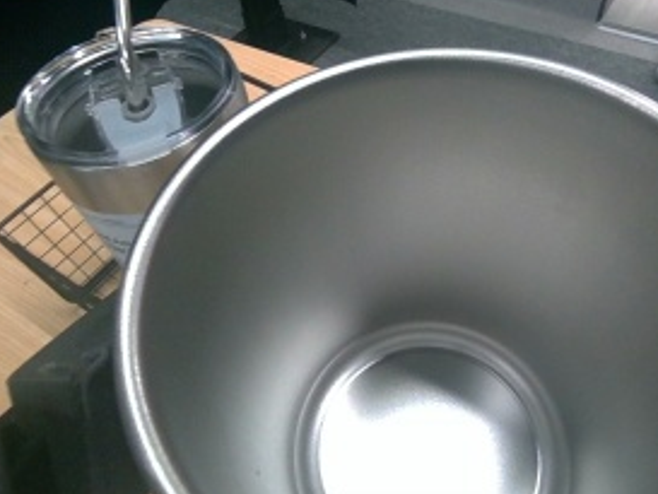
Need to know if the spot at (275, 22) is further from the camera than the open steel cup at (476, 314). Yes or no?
Yes.

